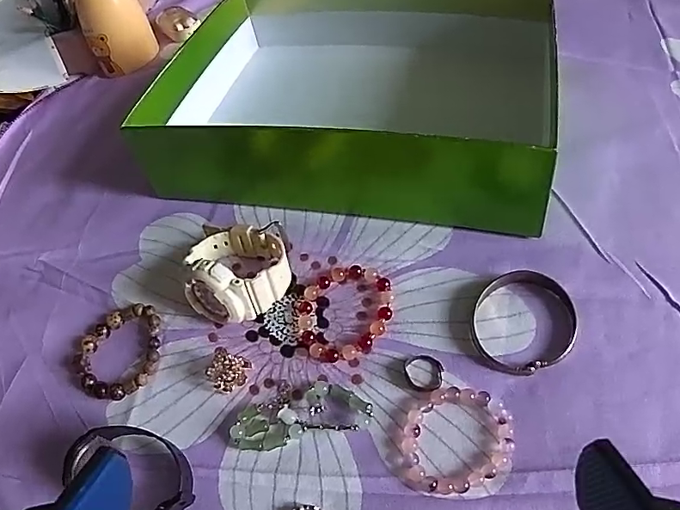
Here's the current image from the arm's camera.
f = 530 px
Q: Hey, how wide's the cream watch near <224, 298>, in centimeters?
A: About 6.1 cm, judging by the image.
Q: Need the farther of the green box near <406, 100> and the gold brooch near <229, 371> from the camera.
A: The green box, by depth.
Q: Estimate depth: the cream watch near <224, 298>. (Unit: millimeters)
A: It's about 281 mm away.
